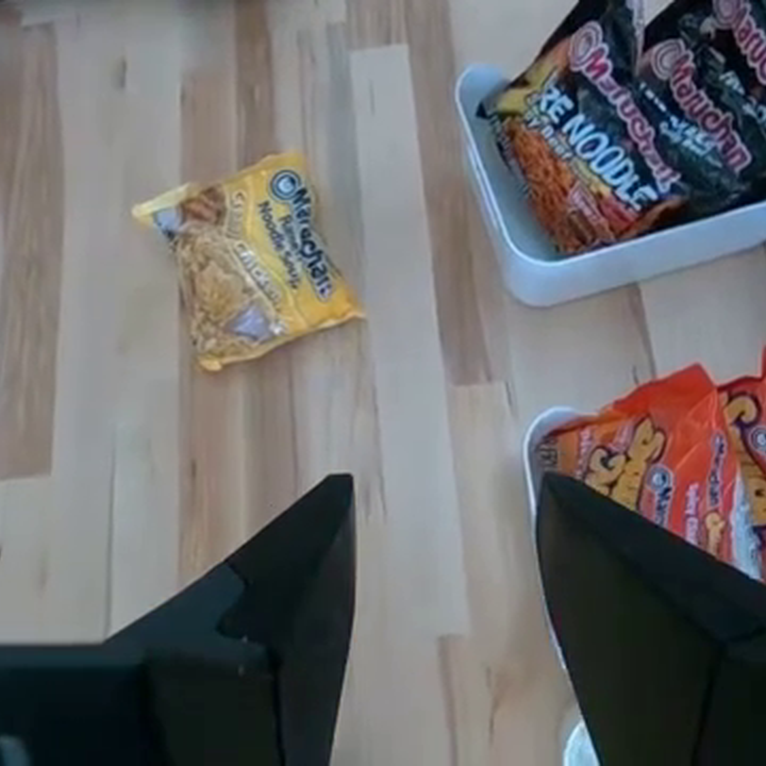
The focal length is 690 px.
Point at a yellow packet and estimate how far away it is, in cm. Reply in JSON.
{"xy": [269, 290], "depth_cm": 43.9}
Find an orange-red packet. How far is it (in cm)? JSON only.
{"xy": [645, 450], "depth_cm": 31.6}
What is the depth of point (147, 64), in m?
0.536
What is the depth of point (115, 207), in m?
0.504
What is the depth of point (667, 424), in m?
0.311
